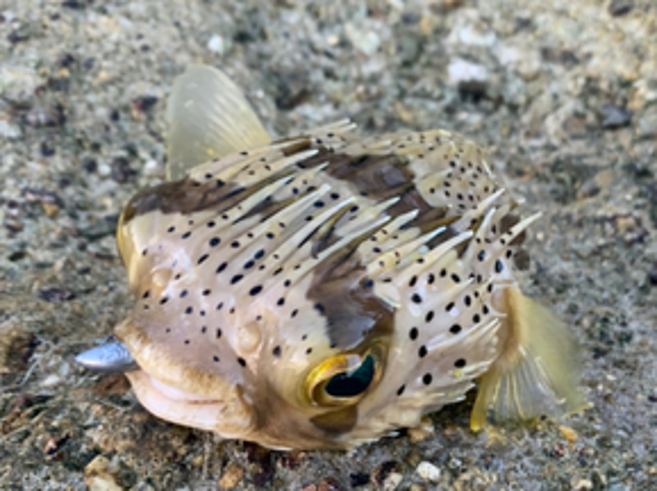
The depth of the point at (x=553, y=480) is 408 mm.
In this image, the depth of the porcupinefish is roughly 369 mm.
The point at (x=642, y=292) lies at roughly 494 mm from the camera.
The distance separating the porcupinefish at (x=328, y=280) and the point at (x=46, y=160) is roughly 197 mm.
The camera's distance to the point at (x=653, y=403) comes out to 441 mm.
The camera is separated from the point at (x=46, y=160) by 506 mm.
